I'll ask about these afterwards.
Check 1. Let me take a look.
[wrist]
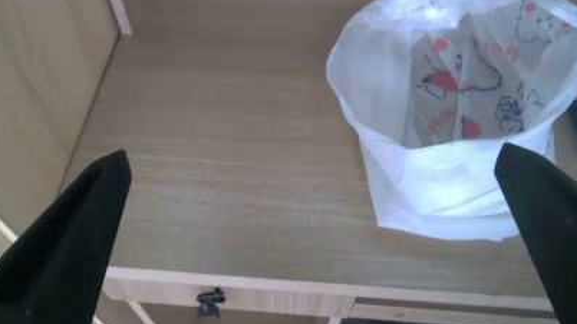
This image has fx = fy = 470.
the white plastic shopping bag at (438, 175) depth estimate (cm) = 40
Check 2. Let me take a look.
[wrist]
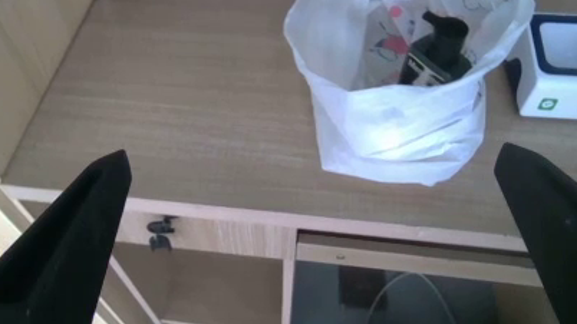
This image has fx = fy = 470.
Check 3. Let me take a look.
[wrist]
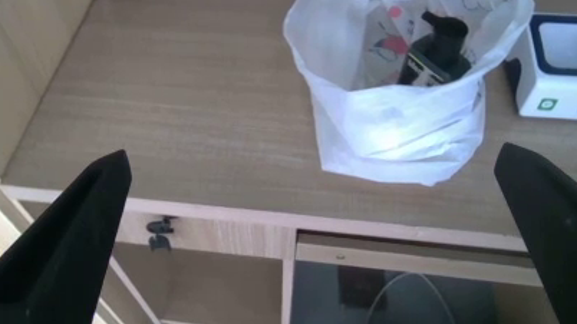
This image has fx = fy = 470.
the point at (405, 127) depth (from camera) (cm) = 44
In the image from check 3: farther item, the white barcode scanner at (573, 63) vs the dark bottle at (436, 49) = white barcode scanner
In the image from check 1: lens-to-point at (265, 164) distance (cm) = 51
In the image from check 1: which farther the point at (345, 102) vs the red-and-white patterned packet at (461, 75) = red-and-white patterned packet at (461, 75)
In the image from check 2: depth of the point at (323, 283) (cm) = 115
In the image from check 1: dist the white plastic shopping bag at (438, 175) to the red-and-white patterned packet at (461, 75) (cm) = 23
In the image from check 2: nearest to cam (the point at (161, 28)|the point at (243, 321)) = point at (161, 28)
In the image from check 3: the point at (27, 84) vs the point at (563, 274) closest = point at (563, 274)
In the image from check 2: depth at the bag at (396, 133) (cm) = 44
